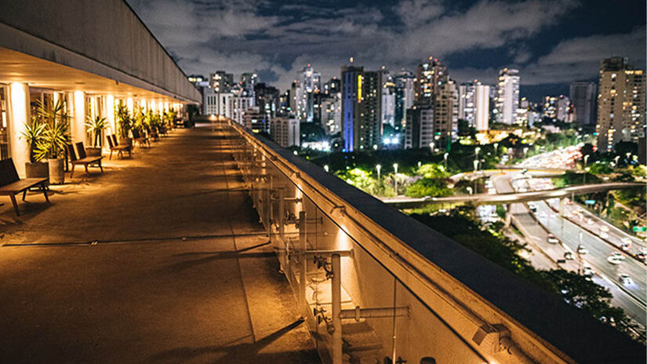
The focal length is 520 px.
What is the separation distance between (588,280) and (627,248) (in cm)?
4093

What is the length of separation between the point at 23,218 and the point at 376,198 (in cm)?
588

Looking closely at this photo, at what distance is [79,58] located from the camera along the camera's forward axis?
8.48 metres

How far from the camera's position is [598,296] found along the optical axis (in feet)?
128

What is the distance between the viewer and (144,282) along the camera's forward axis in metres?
4.43

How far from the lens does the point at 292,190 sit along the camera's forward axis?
4.28 metres

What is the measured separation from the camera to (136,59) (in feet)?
45.1

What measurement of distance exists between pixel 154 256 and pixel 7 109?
26.2 ft

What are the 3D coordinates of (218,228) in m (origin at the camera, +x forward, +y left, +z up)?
(6.41, 1.30, -0.58)

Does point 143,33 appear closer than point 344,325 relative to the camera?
No

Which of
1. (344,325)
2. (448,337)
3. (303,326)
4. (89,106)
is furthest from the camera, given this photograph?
(89,106)

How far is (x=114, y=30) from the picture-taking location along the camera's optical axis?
1094 centimetres

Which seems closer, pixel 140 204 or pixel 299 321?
pixel 299 321

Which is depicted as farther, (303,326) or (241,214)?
(241,214)

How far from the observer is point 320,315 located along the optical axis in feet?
9.48

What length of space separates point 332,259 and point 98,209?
19.9 ft

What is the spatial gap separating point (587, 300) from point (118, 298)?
4122 centimetres

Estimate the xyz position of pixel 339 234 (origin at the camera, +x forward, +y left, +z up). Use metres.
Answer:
(2.62, -0.08, -0.26)

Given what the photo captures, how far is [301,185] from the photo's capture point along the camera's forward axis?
13.3 ft

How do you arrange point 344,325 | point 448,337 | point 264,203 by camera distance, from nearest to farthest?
point 448,337
point 344,325
point 264,203

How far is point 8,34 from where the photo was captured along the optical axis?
5.64 meters

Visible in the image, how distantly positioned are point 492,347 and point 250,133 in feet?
29.0

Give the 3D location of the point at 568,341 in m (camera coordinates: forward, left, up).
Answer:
(1.16, -0.55, -0.36)
